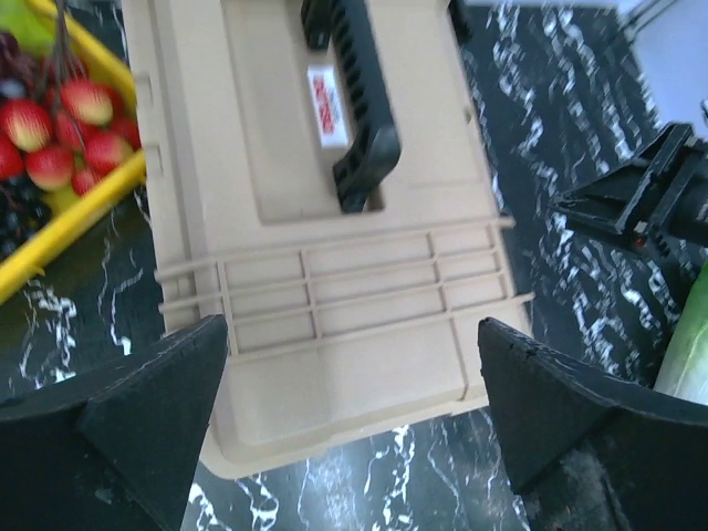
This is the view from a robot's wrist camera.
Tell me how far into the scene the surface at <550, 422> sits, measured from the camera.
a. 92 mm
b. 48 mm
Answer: a
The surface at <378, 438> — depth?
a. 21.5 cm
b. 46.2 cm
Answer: b
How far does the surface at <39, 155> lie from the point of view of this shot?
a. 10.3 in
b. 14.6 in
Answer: b
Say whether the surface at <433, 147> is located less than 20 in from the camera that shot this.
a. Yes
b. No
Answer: a
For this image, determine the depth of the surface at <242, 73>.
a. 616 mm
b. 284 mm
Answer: b
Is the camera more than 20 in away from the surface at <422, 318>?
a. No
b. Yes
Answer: a
